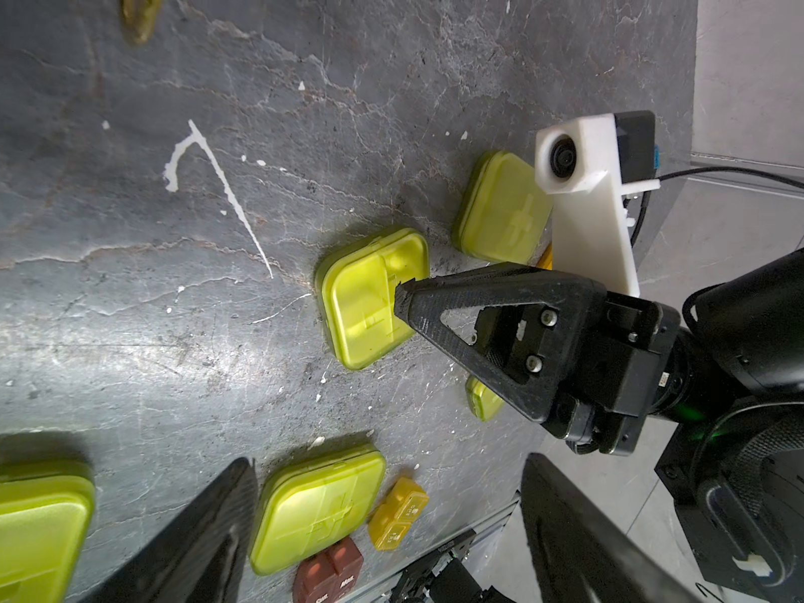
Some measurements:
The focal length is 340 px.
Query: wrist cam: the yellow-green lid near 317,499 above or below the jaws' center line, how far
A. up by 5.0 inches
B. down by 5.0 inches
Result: B.
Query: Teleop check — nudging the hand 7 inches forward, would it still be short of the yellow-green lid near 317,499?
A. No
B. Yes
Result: A.
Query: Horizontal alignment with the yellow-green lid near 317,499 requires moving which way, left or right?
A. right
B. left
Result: B.
